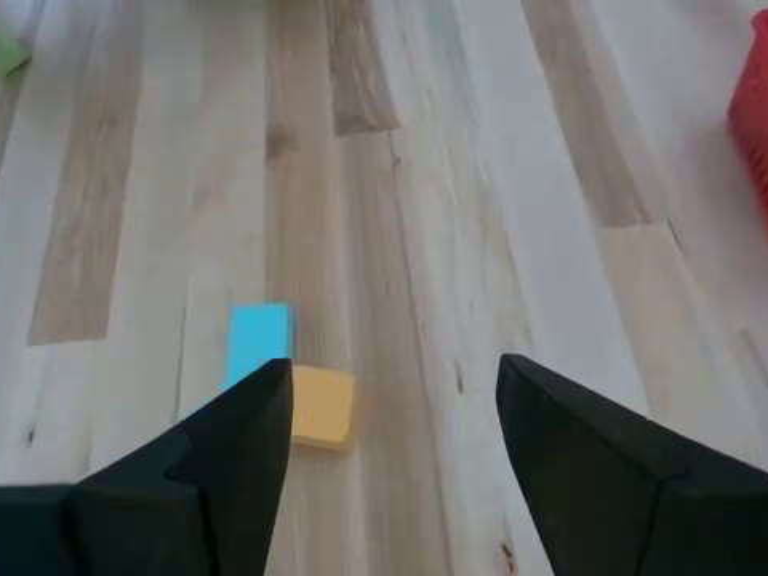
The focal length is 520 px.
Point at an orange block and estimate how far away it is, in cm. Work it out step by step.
Pixel: (319, 407)
Endpoints: (324, 368), (324, 447)
Apparent span = 447 - 368 = 79 px
Physical span ≈ 3.2 cm
Distance = focal length * physical span / apparent span = 520 * 3.2 / 79 = 21.1 cm
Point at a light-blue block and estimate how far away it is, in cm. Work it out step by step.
Pixel: (255, 340)
Endpoints: (229, 345), (292, 345)
Apparent span = 292 - 229 = 63 px
Physical span ≈ 3.0 cm
Distance = focal length * physical span / apparent span = 520 * 3.0 / 63 = 24.8 cm
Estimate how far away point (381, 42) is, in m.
0.34
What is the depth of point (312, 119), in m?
0.32
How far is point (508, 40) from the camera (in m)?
0.33
